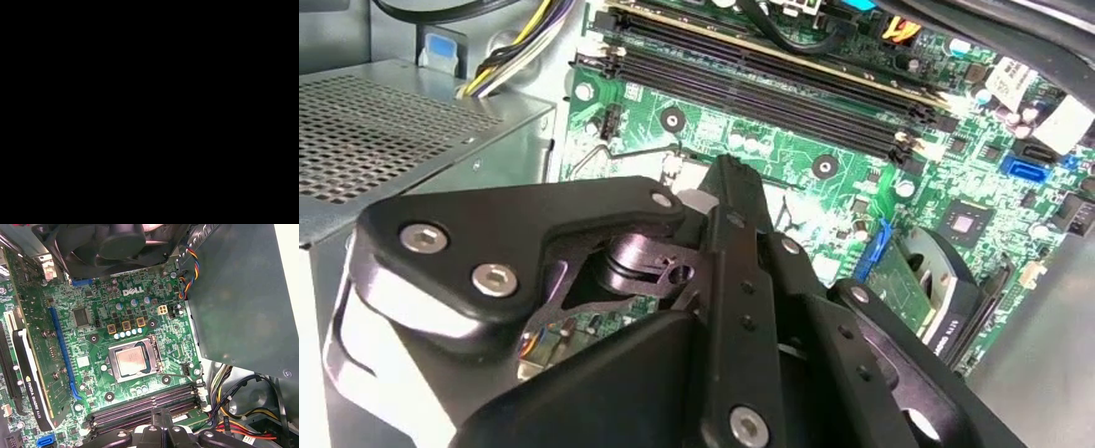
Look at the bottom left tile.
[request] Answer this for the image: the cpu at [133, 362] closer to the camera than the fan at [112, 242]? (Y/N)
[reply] N.
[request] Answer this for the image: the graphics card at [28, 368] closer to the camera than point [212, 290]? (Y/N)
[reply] Y.
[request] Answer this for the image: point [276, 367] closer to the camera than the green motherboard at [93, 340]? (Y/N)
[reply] Y.
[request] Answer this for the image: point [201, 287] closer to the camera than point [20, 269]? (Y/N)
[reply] N.
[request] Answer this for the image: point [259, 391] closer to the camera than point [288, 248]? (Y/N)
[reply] N.
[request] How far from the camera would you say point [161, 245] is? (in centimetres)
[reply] 16
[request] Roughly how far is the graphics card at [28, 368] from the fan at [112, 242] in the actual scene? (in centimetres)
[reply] 12
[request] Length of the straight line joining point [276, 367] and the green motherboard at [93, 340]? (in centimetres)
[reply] 19
